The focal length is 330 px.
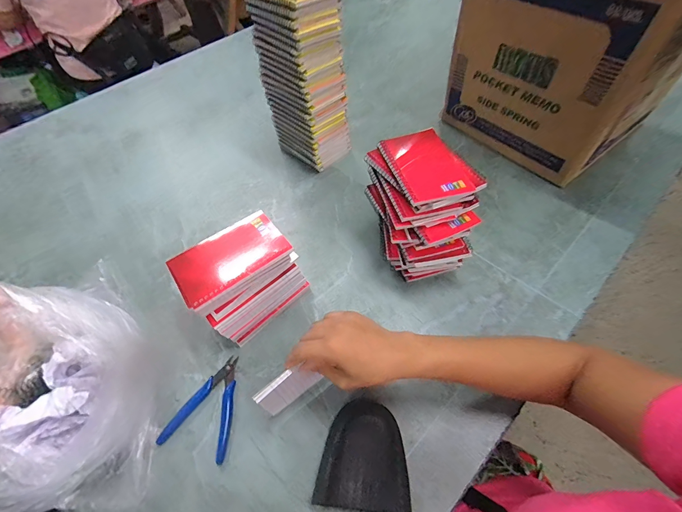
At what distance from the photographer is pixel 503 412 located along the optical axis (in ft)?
1.309

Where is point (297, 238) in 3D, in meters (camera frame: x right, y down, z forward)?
(-0.076, -0.031, 0.566)

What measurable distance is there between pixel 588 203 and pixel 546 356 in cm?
38.3

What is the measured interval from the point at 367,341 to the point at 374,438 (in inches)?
5.17

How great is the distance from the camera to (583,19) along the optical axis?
42.8 cm

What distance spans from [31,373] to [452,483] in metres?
0.568

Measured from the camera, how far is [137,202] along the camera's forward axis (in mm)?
662

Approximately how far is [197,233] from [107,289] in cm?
16.4

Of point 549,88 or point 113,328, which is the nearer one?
point 113,328

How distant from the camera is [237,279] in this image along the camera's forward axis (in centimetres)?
38.1

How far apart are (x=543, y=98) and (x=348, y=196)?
0.352m

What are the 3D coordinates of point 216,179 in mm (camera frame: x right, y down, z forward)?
(-259, -159, 674)

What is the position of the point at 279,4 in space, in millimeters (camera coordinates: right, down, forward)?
(-87, -353, 457)

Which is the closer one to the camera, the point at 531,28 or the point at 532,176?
the point at 531,28

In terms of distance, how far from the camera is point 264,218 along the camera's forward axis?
0.426 meters

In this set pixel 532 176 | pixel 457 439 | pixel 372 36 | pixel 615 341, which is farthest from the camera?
pixel 615 341

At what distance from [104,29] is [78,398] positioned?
5.073 ft

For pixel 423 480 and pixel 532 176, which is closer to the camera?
pixel 423 480

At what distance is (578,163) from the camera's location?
0.549 metres

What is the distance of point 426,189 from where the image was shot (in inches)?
15.47

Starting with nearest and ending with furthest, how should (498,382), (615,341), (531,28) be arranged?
(498,382)
(531,28)
(615,341)

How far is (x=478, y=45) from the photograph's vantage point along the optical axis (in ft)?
1.816

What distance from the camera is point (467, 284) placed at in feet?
1.617
